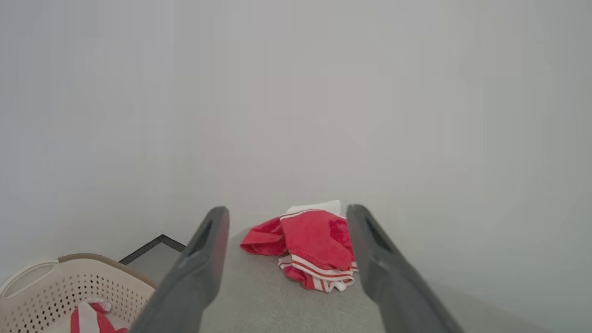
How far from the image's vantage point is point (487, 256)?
57.2cm

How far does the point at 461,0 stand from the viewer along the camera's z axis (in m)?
0.474

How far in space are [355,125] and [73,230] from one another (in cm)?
62.4

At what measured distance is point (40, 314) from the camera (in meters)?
0.543

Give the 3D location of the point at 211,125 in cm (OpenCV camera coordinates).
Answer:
(-20.2, -9.9, 71.2)

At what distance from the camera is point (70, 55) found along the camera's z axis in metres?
0.490

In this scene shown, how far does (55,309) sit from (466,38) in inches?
36.05

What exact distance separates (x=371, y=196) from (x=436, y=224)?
0.135 metres

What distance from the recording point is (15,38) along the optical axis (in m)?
0.411

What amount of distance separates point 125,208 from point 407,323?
2.608 ft

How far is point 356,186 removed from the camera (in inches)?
24.66

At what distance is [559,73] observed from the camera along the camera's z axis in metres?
0.457

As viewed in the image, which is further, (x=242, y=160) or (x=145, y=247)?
(x=145, y=247)

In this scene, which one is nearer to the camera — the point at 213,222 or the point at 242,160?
the point at 213,222

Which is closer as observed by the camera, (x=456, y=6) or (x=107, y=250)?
(x=456, y=6)

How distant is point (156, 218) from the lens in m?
0.840

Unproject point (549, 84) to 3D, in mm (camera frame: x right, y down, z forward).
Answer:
(400, -130, 465)
